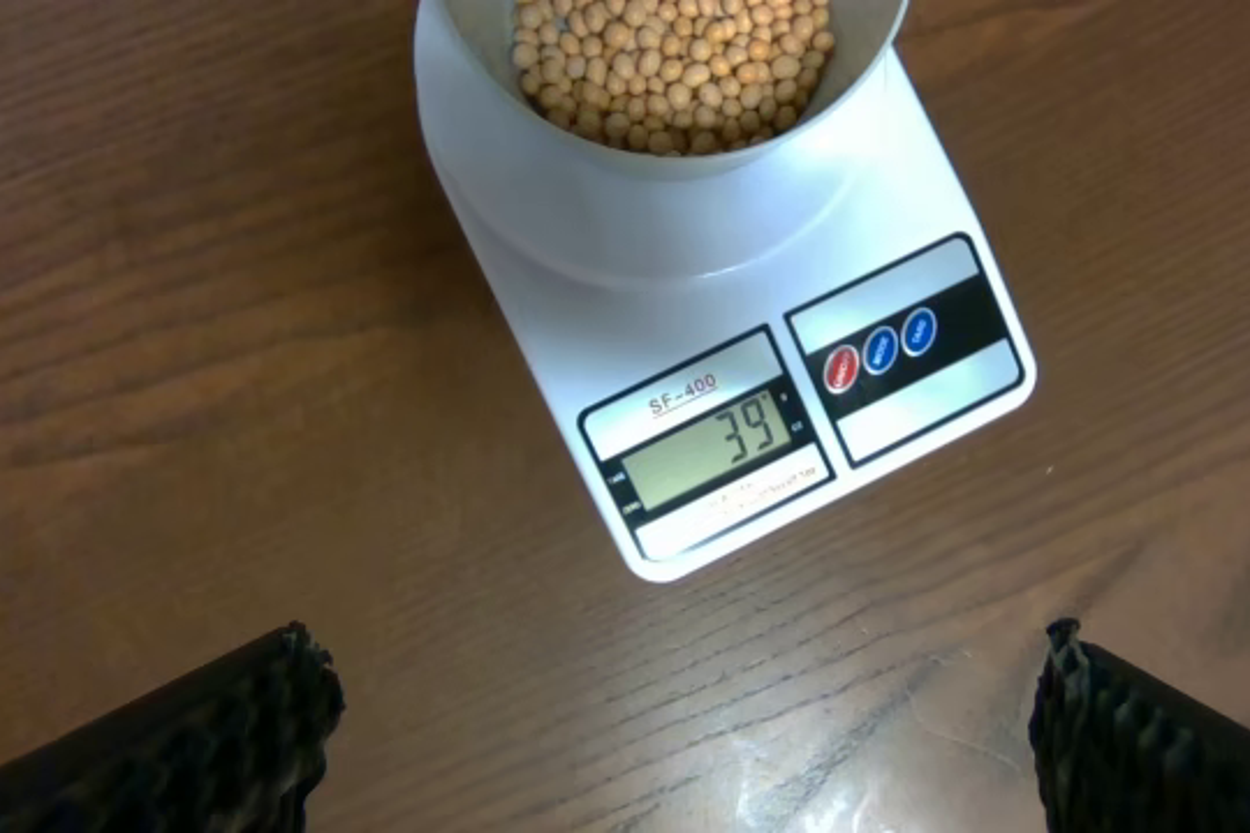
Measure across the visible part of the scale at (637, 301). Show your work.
Real size ≈ 15.0 cm
Opposite edges: (504, 312), (921, 111)
Size in the image = √((921 − 504)² + (312 − 111)²) = 463 px
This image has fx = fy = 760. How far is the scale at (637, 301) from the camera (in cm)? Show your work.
Distance from the camera = focal length × real size ÷ size in the image = 760 × 15.0 ÷ 463 = 24.6 cm
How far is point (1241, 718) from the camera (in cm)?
26.7
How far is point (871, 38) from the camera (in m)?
0.189
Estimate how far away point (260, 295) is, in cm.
25.1
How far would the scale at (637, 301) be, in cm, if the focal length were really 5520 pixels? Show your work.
Distance from the camera = focal length × real size ÷ size in the image = 5520 × 15.0 ÷ 463 = 178.8 cm
